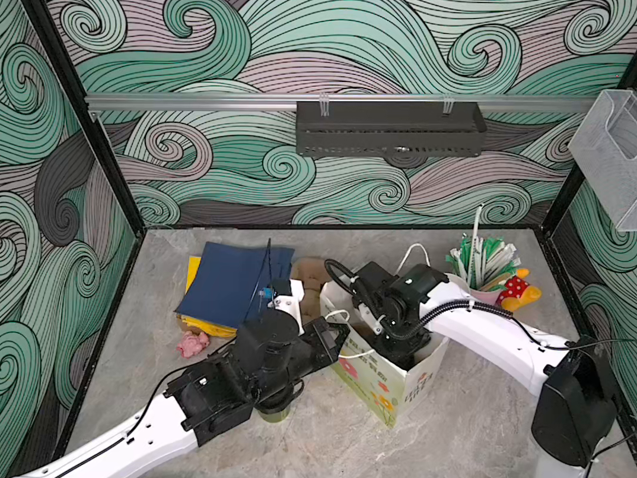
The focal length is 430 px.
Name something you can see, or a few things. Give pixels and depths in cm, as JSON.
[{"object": "green paper coffee cup", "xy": [282, 415], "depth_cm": 84.6}, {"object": "wrapped straws bundle", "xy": [483, 262], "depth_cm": 93.7}, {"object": "red yellow plush toy", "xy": [518, 293], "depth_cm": 102.2}]
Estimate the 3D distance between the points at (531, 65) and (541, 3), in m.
0.119
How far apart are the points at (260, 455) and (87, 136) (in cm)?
81.7
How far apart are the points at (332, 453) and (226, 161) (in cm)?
74.2
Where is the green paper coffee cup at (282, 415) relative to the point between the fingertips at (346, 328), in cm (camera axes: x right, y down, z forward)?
-11.7, 19.4, 14.8
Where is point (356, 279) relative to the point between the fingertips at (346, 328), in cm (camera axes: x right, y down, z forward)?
1.5, -7.9, -1.3
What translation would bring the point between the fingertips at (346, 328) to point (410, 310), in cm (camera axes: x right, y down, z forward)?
8.5, -3.8, -9.4
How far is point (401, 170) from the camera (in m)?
1.147
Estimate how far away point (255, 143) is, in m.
1.082
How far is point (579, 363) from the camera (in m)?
0.510
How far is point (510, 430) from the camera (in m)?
0.866
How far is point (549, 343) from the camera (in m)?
0.495
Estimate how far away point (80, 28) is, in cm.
86.5
